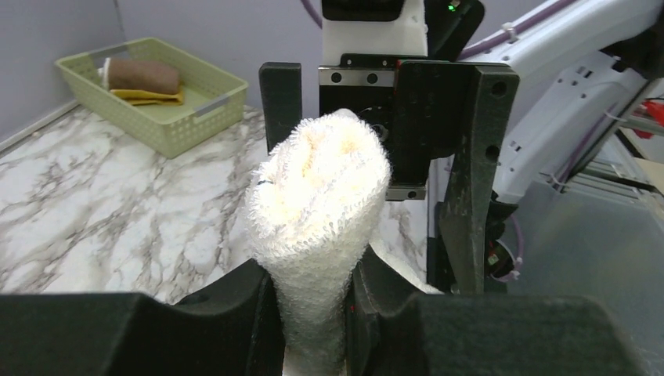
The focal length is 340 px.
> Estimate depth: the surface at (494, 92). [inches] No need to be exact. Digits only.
7
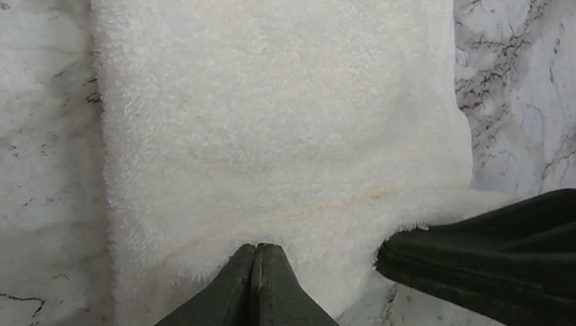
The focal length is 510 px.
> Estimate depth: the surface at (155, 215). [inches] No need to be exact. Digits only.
5
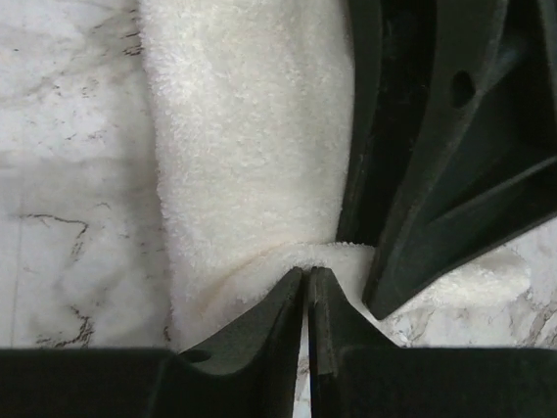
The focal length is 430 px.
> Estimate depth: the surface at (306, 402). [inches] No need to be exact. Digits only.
6
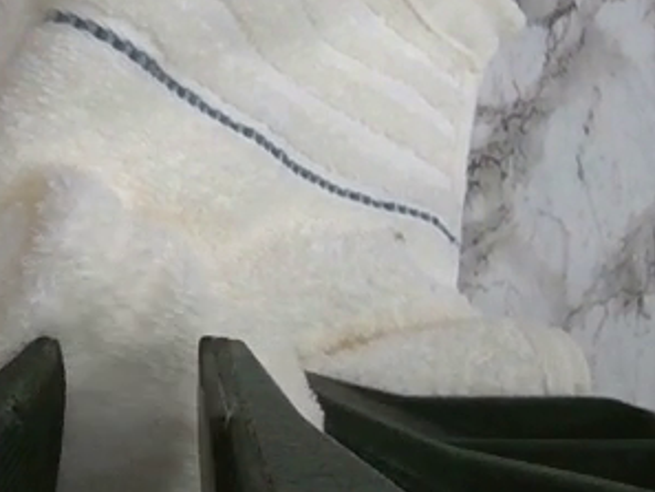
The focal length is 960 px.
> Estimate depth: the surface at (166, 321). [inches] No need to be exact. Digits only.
6
